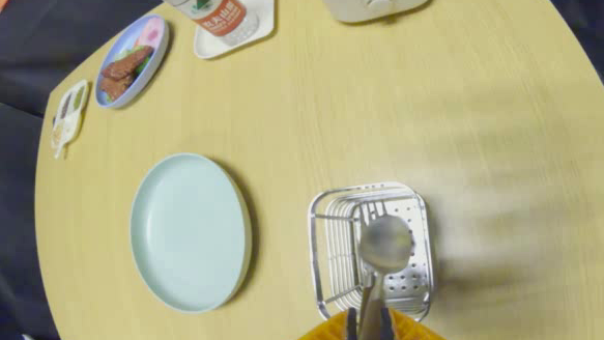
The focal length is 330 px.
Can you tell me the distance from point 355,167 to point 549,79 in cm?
22.1

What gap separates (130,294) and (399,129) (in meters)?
0.47

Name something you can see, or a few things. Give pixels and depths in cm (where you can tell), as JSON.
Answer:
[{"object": "wire cutlery holder", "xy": [335, 244]}, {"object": "pale blue plate", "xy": [190, 232], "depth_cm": 38.4}, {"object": "small white tray", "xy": [257, 3], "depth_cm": 43.3}, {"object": "metal spoon", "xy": [385, 244]}]

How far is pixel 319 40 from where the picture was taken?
0.38m

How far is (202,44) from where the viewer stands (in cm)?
46.4

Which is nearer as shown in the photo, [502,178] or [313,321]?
[502,178]

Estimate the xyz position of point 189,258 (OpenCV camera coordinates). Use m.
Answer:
(-0.142, 0.121, 0.377)

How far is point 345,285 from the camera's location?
0.960ft

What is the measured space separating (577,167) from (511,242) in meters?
0.10

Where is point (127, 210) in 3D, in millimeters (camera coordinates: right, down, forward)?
(-271, 70, 457)

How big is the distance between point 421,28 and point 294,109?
0.575 feet

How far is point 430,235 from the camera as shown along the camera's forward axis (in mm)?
268

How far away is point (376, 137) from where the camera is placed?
0.32 metres

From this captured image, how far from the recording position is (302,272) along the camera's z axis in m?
0.32

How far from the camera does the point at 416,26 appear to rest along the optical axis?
0.32 m

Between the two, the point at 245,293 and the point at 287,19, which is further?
the point at 287,19

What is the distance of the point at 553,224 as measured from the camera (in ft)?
0.73
